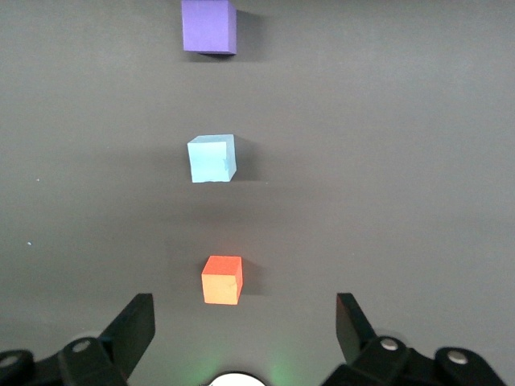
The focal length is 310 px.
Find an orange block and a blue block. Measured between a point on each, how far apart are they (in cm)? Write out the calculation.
Orange block: at (222, 273), depth: about 54.0 cm
Blue block: at (212, 152), depth: about 44.7 cm
Difference in the image plane: about 19.8 cm
Depth difference = 54.0 - 44.7 = 9.3 cm
Straight-line distance = sqrt(difference in the image plane^2 + depth difference^2) = sqrt(19.8^2 + 9.3^2) = 21.9 cm
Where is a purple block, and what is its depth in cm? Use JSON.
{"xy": [208, 19], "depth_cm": 39.3}
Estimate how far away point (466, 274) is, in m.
0.543
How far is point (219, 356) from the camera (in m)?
0.679
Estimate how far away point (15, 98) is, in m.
0.521
